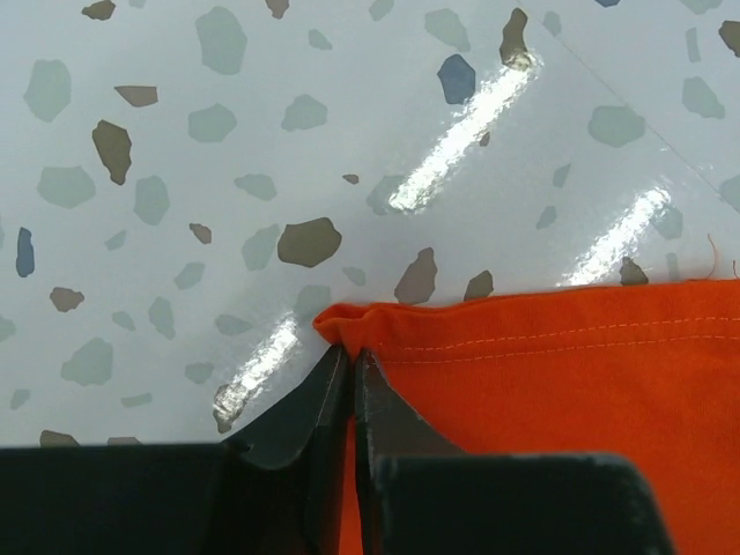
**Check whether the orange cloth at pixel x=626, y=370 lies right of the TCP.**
yep

